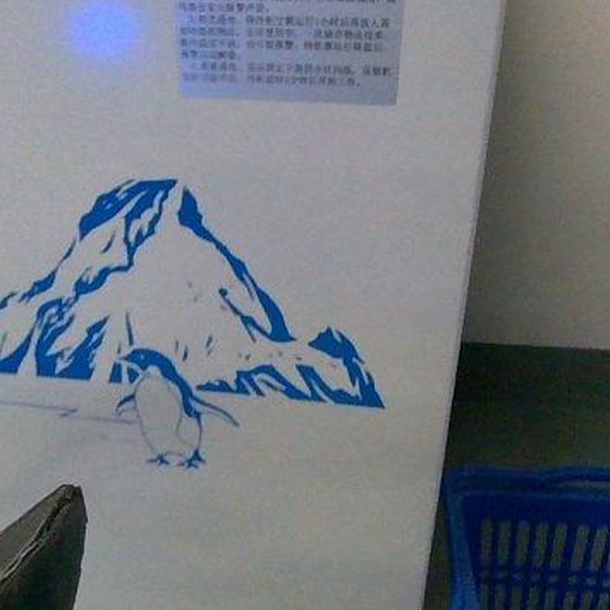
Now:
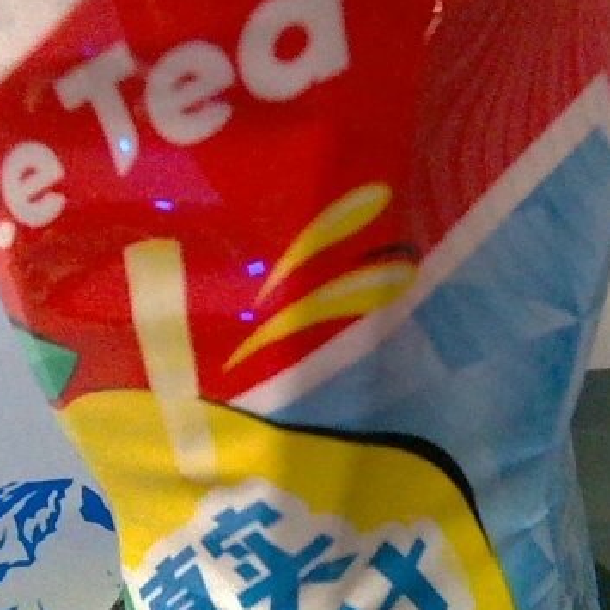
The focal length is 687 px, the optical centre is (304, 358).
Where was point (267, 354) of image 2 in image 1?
out of view
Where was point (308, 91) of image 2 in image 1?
out of view
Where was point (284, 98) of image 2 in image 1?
out of view
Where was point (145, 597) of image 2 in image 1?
moved
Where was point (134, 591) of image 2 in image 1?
moved
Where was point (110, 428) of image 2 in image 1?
out of view
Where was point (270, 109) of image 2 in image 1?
out of view
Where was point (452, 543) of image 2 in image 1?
out of view
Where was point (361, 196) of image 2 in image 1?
out of view
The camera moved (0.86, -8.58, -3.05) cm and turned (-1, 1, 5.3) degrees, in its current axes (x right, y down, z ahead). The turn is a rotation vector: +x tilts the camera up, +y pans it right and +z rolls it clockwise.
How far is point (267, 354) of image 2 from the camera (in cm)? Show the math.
Same point in image 1: out of view, so can't triangulate
Depth ≈ 5.5 cm
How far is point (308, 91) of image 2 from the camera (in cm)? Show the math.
Same point in image 1: out of view, so can't triangulate
Depth ≈ 4.9 cm
